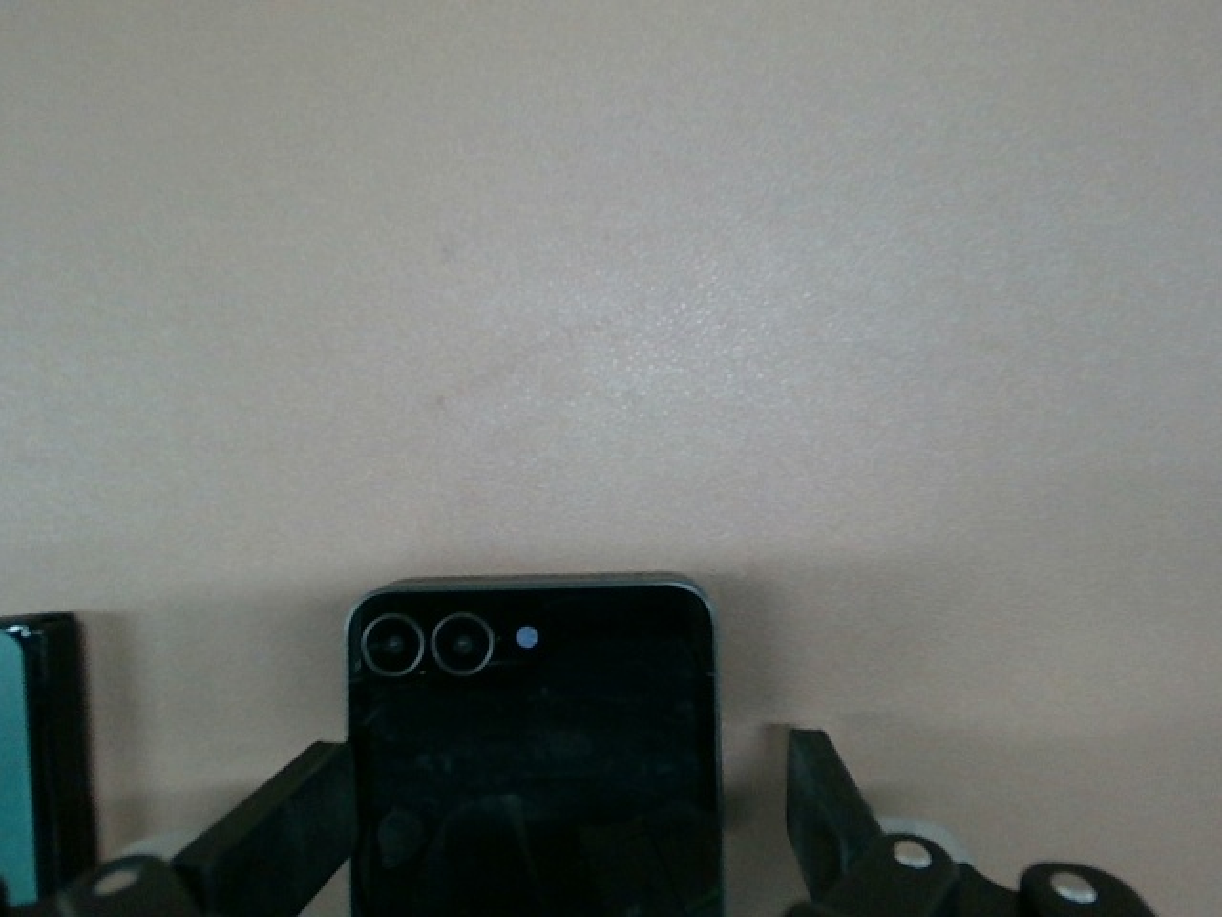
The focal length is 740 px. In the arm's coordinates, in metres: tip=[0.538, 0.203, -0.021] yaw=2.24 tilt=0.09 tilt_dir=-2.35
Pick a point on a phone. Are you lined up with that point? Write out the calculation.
Phone: at (531, 717)
Spot straight below the gripper: (570, 746)
Error right in the image ≈ -0.005 m
Error up in the image ≈ 0.014 m
Image right, in the arm's axes = (cos(yaw), sin(yaw)) = (cos(2.24), sin(2.24)) = (-0.620, 0.784)
Image up, in the arm's axes = (-sin(yaw), cos(yaw)) = (-0.784, -0.620)
Move = error right * image right + error up * image up = -0.005 * (-0.620, 0.784) + 0.014 * (-0.784, -0.620) = (-0.008, -0.013) m
Goal = tip + move = (0.538, 0.203) + (-0.008, -0.013) = (0.530, 0.190) m
Distance to move = sqrt((-0.008)^2 + (-0.013)^2) = 0.015 m
Lined up (within 0.02 m)? 0.015 < 0.02, so yes
